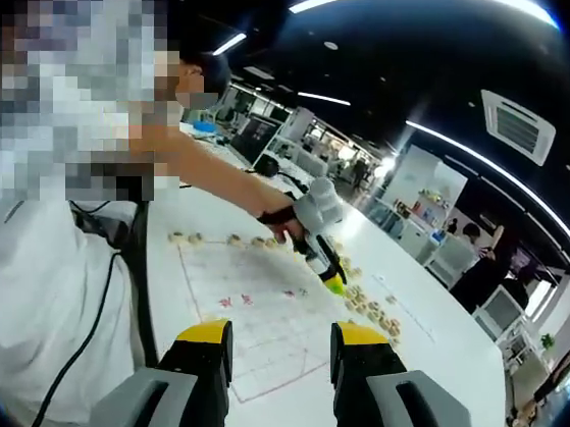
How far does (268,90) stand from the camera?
4.864 metres

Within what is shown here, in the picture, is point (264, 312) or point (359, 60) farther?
point (359, 60)

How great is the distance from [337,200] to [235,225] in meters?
0.256

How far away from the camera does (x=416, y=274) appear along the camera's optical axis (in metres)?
0.793

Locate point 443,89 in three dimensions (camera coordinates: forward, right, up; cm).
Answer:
(194.2, 212.7, 170.5)

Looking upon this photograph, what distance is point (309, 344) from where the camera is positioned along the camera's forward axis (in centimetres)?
27.1

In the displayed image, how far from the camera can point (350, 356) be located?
0.072m

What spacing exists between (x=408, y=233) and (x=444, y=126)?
2.091 m

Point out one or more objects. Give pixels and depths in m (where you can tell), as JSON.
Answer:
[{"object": "white shirt", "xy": [33, 313]}, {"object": "black cable", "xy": [100, 312]}, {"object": "chessboard", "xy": [258, 313], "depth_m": 0.289}]

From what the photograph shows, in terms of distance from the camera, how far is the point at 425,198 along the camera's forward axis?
350.3 cm

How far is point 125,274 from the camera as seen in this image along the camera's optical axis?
26.2cm

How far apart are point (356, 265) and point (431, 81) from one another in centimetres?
295.1

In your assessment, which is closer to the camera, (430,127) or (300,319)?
(300,319)

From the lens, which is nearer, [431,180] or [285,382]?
[285,382]

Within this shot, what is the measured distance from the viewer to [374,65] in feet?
8.150

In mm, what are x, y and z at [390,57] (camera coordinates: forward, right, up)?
(2071, 1413, 2115)

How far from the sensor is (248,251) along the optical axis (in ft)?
1.379

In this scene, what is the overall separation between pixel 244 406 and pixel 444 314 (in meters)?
0.764
